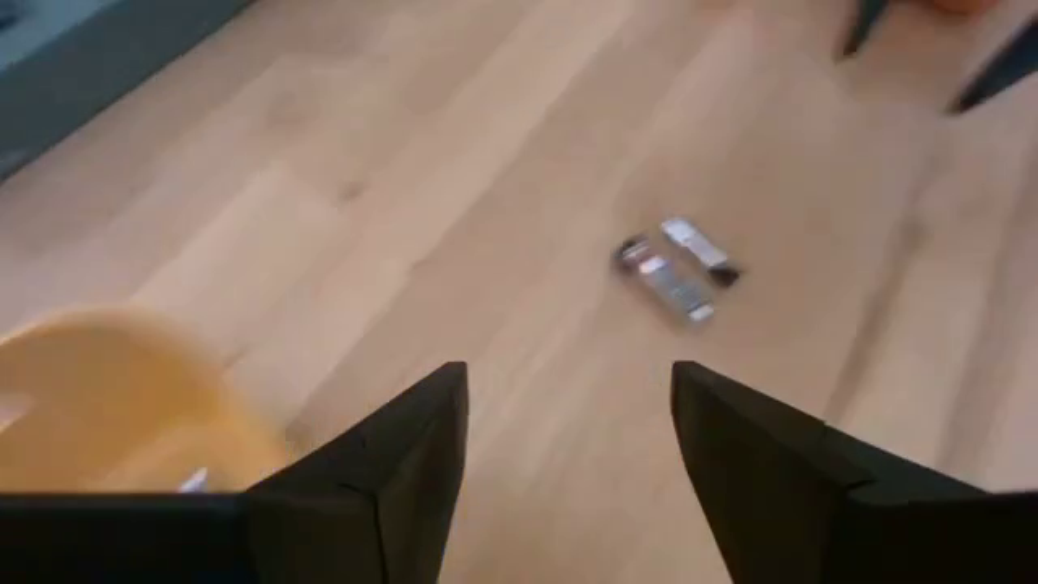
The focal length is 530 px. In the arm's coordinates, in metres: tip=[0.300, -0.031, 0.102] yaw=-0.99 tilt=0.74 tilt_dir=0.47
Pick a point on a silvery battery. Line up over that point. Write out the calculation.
Silvery battery: pixel (639, 260)
Spot straight below the gripper: (522, 449)
Error right in the image ≈ 0.055 m
Error up in the image ≈ 0.085 m
Image right, in the arm's axes = (cos(yaw), sin(yaw)) = (cos(-0.99), sin(-0.99)) = (0.549, -0.836)
Image up, in the arm's axes = (-sin(yaw), cos(yaw)) = (0.836, 0.549)
Move = error right * image right + error up * image up = 0.055 * (0.549, -0.836) + 0.085 * (0.836, 0.549) = (0.101, 0.001) m
Goal = tip + move = (0.300, -0.031) + (0.101, 0.001) = (0.401, -0.030) m
Distance to move = sqrt(0.101^2 + 0.001^2) = 0.101 m
Lined up to begin with (within 0.02 m)? 0.101 >= 0.02, so no
